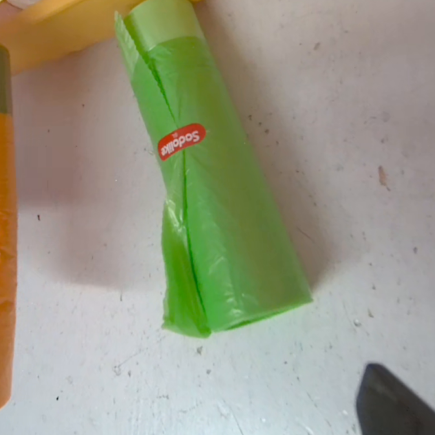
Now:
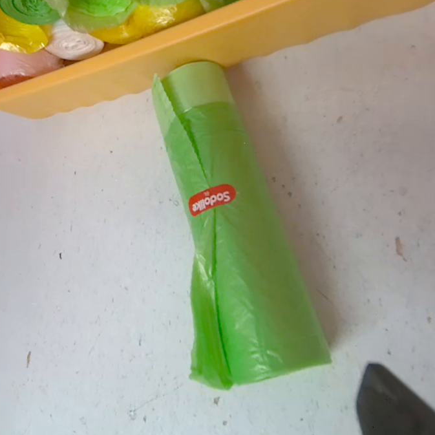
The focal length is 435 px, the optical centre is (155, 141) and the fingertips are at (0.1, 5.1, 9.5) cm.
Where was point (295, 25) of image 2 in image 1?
out of view
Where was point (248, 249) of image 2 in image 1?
[220, 190]
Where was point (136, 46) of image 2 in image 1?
out of view
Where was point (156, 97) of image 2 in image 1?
[119, 37]
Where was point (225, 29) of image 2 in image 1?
out of view
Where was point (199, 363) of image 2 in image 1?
[171, 312]
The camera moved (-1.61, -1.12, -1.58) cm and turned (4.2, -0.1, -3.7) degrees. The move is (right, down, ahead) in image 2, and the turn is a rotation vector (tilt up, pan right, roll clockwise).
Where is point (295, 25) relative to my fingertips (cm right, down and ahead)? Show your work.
In image 1: out of view, so can't triangulate
Depth ≈ 20.4 cm
Right of the camera ≈ 6.6 cm
Down from the camera ≈ -5.1 cm
Offset = (right, down, depth) - fingertips = (6.6, -5.1, 20.4) - (0.1, 5.1, 9.5) = (6.5, -10.2, 10.9) cm
Would the fingertips close on that exact spot? no
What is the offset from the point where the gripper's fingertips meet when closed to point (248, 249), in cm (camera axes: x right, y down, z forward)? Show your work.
In image 1: (220, 190)
Lens distortion: small
Without the rotation = (220, 190) rotated by (-4.2, 0.1, 3.7) degrees = (217, 227)
Shift in x = 217 - 248 = -31 px
Pixels from centre = 217 - 155 = 62 px
Depth = (focal length · move right - pixels from centre · move ahead) / shift = (435 · (-1.61) - 62 · (-1.58)) / (-31) = (-700.35 - (-97.96)) / (-31) = -602.39 / (-31) = 19.4 cm
Right of the camera ≈ 4.2 cm
Down from the camera ≈ 4.5 cm
Offset = (right, down, depth) - fingertips = (4.2, 4.5, 19.4) - (0.1, 5.1, 9.5) = (4.1, -0.6, 9.9) cm
Would the fingertips close on that exact spot? no
